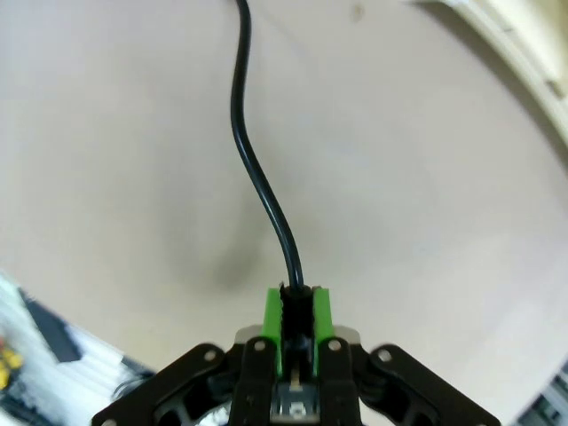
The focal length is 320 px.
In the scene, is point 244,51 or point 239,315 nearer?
point 244,51

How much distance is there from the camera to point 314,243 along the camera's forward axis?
250 millimetres

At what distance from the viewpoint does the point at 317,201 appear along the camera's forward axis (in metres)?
0.24

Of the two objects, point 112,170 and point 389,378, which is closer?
point 389,378

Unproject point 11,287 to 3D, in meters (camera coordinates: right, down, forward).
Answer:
(-0.451, 0.111, 0.383)

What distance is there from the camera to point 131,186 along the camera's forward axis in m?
0.22

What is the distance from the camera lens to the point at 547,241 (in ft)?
0.91

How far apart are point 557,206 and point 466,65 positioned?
0.20 metres

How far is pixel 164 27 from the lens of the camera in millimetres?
193

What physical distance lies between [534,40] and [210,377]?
277mm

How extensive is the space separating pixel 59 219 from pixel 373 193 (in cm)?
25.9

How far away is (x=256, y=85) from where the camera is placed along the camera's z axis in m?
0.21

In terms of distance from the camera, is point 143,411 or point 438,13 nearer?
point 143,411

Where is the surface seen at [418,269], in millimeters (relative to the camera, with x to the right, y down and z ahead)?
(119, 43, 266)

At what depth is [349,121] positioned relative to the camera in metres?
0.23

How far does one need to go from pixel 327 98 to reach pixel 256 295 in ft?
0.54

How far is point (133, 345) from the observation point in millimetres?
264
